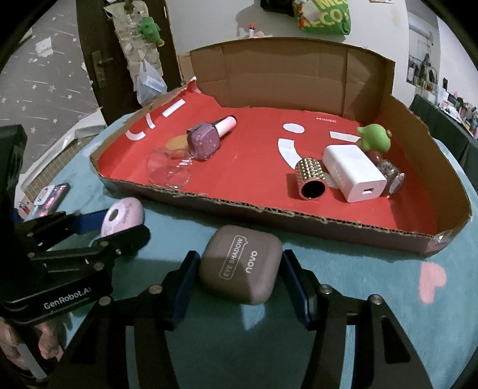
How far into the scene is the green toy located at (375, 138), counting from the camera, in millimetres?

155

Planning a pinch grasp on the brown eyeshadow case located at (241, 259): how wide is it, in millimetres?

46

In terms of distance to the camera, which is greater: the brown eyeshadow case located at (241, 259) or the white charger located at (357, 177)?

white charger

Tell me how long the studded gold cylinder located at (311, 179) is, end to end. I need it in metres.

0.037

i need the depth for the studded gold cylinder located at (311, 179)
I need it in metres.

0.136

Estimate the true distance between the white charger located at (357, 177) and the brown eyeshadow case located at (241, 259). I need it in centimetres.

11.6

